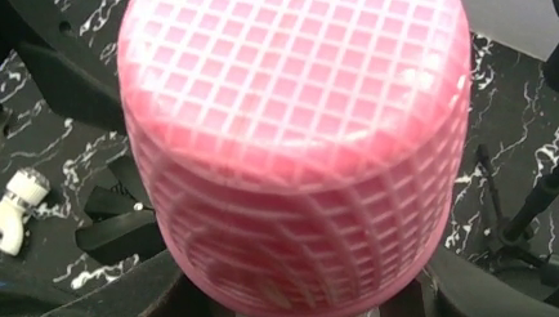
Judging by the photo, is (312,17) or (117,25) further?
(117,25)

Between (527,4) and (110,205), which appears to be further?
(527,4)

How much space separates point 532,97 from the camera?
0.67 metres

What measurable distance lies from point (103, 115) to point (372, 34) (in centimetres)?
26.0

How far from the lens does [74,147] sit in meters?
0.67

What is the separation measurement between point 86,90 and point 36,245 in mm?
388

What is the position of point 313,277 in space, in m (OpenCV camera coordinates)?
(0.004, 0.015, 0.069)

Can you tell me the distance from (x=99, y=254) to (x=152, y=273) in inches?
7.50

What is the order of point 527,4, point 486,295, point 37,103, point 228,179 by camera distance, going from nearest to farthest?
point 228,179 → point 486,295 → point 527,4 → point 37,103

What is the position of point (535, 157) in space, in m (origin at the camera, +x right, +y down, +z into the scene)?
(0.294, -0.001, 0.623)

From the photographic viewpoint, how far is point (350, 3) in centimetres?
6.3

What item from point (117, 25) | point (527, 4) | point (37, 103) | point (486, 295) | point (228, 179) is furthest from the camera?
point (117, 25)

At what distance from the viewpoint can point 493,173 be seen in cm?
61.7

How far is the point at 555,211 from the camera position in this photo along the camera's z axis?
59.0 cm

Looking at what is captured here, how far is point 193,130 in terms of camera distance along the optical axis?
2.26 inches

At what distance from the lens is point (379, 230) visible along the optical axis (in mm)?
65

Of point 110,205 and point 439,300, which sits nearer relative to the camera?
point 439,300

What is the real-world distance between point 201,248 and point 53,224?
1.973 ft

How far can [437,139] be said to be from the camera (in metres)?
0.06

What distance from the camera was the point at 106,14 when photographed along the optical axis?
77.2 centimetres

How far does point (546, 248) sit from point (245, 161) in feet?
1.95

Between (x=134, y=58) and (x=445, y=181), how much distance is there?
0.04 metres

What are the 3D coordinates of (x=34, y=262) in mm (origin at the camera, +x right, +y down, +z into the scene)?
(-255, 108, 603)
